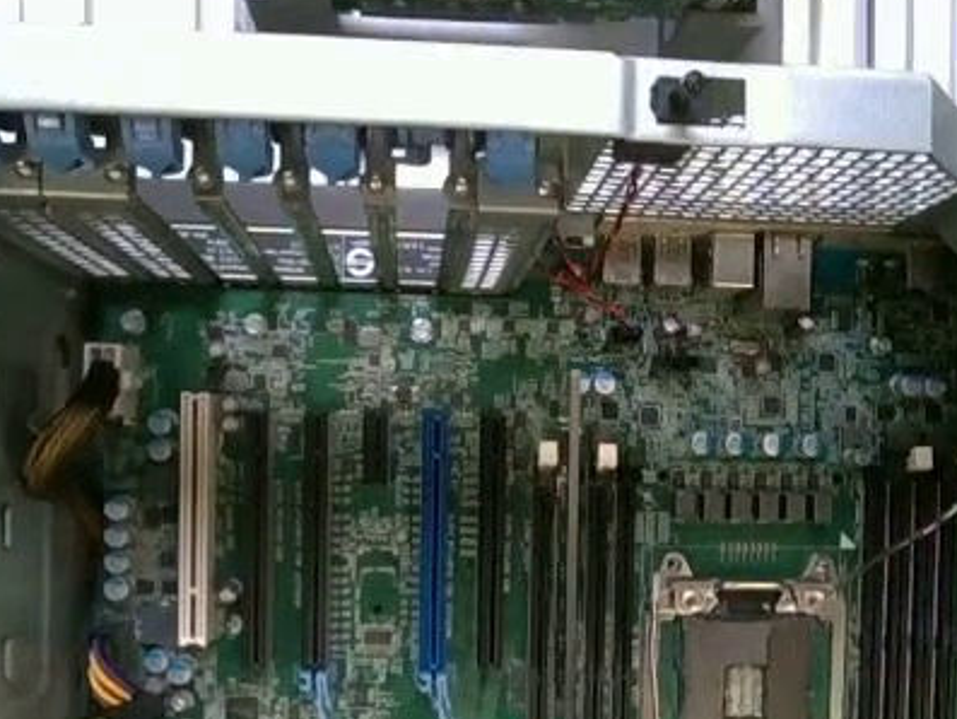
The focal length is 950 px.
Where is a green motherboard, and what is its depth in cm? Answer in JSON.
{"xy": [389, 618], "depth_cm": 34.0}
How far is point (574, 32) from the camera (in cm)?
35.3
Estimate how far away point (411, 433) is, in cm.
34.0
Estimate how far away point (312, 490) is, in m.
0.33
